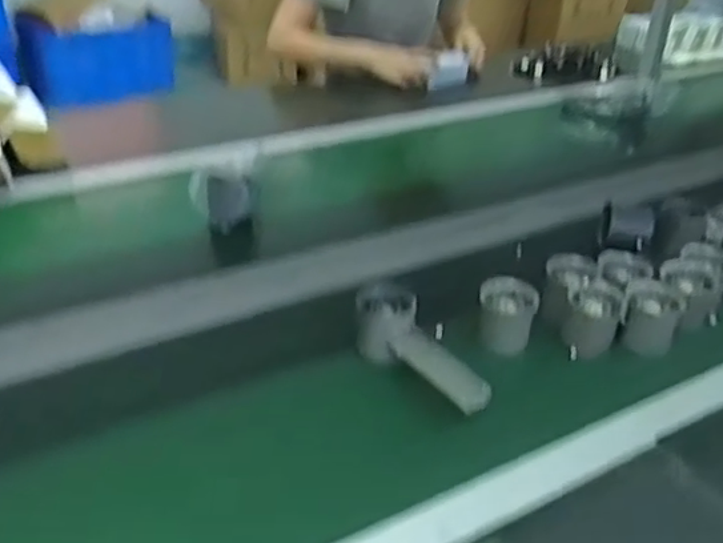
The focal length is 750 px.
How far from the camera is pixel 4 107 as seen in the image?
1026 millimetres

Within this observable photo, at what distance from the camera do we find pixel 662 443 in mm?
637

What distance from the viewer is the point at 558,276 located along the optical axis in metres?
0.782

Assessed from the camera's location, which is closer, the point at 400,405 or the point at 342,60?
the point at 400,405

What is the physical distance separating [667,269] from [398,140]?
2.831ft

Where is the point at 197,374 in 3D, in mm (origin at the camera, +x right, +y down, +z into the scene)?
(-155, 97, 712)

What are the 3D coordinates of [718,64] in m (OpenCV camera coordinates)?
(0.773, -0.449, 1.611)

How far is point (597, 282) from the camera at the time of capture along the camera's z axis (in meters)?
0.747

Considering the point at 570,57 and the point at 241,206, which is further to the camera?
the point at 570,57

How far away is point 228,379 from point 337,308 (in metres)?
0.125

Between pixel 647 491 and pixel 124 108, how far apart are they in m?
1.669

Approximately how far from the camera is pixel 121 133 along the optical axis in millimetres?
1875

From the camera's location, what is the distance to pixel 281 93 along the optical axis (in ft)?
5.122

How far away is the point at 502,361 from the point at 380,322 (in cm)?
12.5

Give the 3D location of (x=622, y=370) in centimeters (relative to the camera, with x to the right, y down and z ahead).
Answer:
(24.8, 9.4, 71.0)

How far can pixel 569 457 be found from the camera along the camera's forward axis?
22.42 inches

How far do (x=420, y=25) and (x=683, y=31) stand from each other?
22.88 inches

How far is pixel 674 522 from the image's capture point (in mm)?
479

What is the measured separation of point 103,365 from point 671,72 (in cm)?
140.8

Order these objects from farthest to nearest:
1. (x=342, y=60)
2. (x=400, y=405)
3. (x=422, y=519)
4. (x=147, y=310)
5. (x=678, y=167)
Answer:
1. (x=342, y=60)
2. (x=678, y=167)
3. (x=147, y=310)
4. (x=400, y=405)
5. (x=422, y=519)

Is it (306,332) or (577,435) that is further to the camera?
(306,332)

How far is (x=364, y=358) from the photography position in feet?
2.363

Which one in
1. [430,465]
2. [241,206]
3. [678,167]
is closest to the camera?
[430,465]
